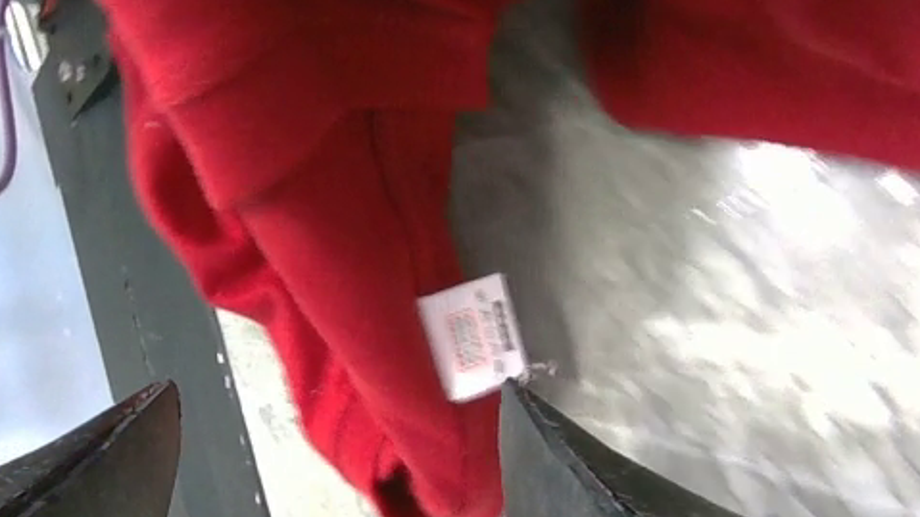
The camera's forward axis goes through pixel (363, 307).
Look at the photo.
Where does the small white tag lie, in inches, relative to the point between the gripper's closed fingertips? Use camera axes x right, y down, z forward.
[1.2, -0.6, 1.4]
